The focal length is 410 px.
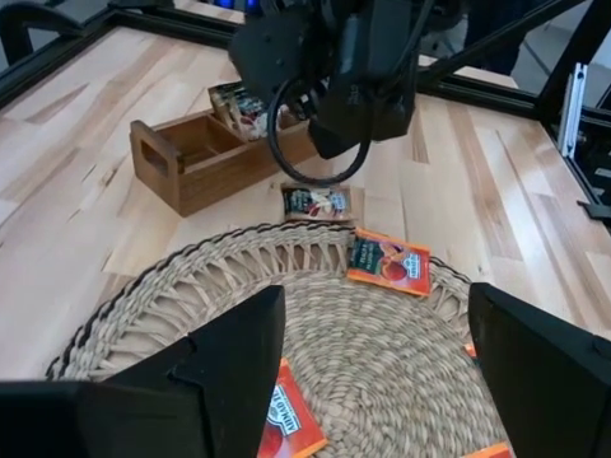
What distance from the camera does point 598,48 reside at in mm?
605

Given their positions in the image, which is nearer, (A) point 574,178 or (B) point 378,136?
(B) point 378,136

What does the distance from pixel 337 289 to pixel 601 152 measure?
661 millimetres

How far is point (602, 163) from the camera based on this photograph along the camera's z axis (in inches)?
28.44

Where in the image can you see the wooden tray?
(187, 160)

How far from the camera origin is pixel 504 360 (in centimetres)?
8.4

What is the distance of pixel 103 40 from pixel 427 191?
518 millimetres

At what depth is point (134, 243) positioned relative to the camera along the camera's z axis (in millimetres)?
361

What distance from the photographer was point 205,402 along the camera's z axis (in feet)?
0.199

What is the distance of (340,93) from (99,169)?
0.283 meters

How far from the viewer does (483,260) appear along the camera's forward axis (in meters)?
0.412

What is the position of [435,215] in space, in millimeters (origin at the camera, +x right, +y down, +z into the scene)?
(147, -15, 453)

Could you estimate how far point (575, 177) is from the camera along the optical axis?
574 millimetres

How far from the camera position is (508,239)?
44.4cm

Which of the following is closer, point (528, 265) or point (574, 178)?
point (528, 265)

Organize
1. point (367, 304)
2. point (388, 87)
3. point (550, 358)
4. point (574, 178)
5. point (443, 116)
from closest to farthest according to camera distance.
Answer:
point (550, 358)
point (388, 87)
point (367, 304)
point (574, 178)
point (443, 116)

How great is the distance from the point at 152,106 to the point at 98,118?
0.064m

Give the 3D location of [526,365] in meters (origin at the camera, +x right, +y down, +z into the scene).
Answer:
(0.043, 0.026, 0.075)
